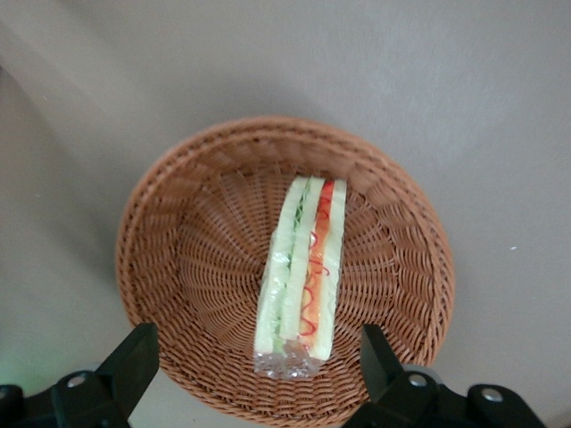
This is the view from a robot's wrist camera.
How far away from the viewer does the point at (442, 328) sit? Answer: About 28.2 cm.
Estimate depth: the point at (424, 176). Answer: About 29.9 cm.
Give an estimate of the distance between the point at (442, 328) and the point at (459, 286). Answer: About 5.8 cm.
Which object has the greater depth, the point at (124, 244) or the point at (306, 354)? Answer: The point at (124, 244).
How far away from the viewer does the point at (459, 286) sit? Answer: About 32.2 cm.
I want to know how far the point at (541, 129) is from the camera. Answer: About 27.3 cm.
how far the point at (260, 29) from the point at (424, 176) Answer: About 18.6 cm.
